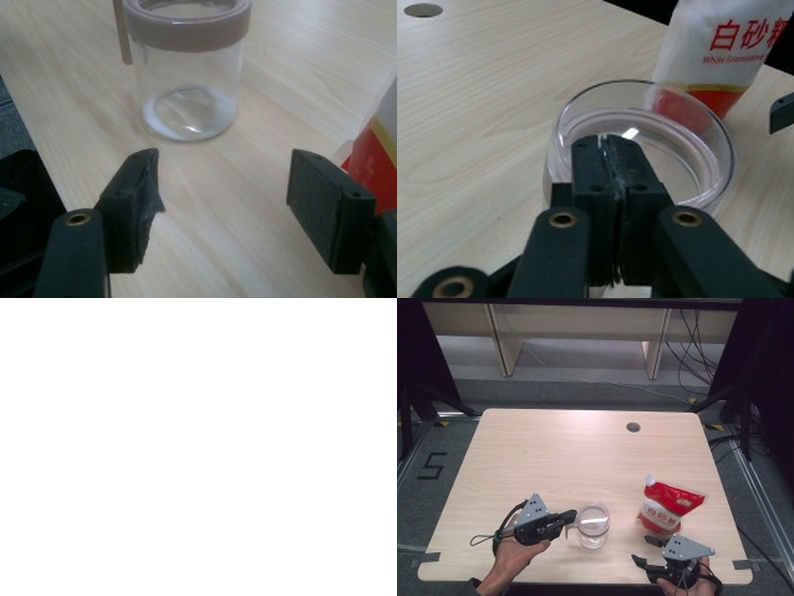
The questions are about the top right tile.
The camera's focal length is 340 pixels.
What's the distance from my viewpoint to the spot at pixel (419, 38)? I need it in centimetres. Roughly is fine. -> 39 centimetres
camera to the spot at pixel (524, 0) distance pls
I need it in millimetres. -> 518 millimetres
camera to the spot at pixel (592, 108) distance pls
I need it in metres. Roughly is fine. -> 0.17 metres
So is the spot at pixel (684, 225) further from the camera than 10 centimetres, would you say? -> nope
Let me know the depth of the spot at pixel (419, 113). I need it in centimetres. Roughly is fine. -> 29 centimetres
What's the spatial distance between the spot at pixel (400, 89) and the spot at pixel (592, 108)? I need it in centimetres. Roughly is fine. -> 23 centimetres
